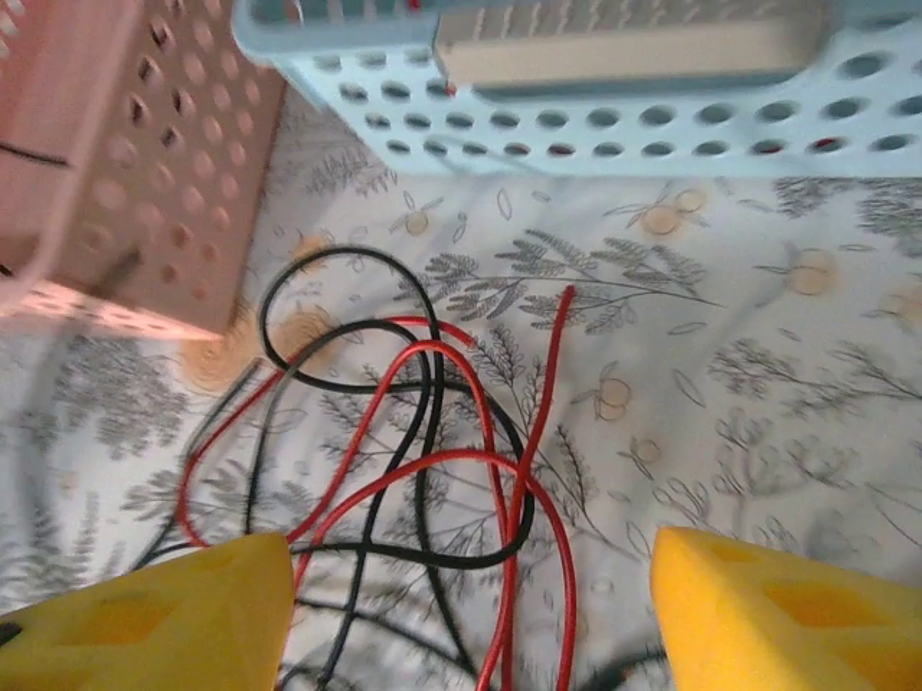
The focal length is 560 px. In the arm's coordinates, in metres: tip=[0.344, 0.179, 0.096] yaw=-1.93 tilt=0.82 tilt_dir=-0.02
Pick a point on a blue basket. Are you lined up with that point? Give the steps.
Blue basket: at (843, 118)
Where the gripper would land if lowered straight down: (562, 547)
Error right in the image ≈ 0.085 m
Error up in the image ≈ 0.101 m
Image right, in the arm's axes = (cos(yaw), sin(yaw)) = (cos(-1.93), sin(-1.93)) = (-0.352, -0.936)
Image up, in the arm's axes = (-sin(yaw), cos(yaw)) = (0.936, -0.352)
Move = error right × image right + error up × image up = 0.085 × (-0.352, -0.936) + 0.101 × (0.936, -0.352) = (0.065, -0.115) m
Goal = tip + move = (0.344, 0.179) + (0.065, -0.115) = (0.409, 0.064) m
Length of the move = √(0.065² + (-0.115)²) = 0.132 m
Lined up (within 0.02 m)? 0.132 ≥ 0.02, so no
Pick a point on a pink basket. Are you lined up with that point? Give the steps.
Pink basket: at (139, 118)
Where the gripper would land if lowered straight down: (562, 547)
Error right in the image ≈ -0.116 m
Error up in the image ≈ 0.133 m
Image right, in the arm's axes = (cos(yaw), sin(yaw)) = (cos(-1.93), sin(-1.93)) = (-0.352, -0.936)
Image up, in the arm's axes = (-sin(yaw), cos(yaw)) = (0.936, -0.352)
Move = error right × image right + error up × image up = -0.116 × (-0.352, -0.936) + 0.133 × (0.936, -0.352) = (0.165, 0.062) m
Goal = tip + move = (0.344, 0.179) + (0.165, 0.062) = (0.509, 0.241) m
Length of the move = √(0.165² + 0.062²) = 0.176 m
Lined up (within 0.02 m)? 0.176 ≥ 0.02, so no
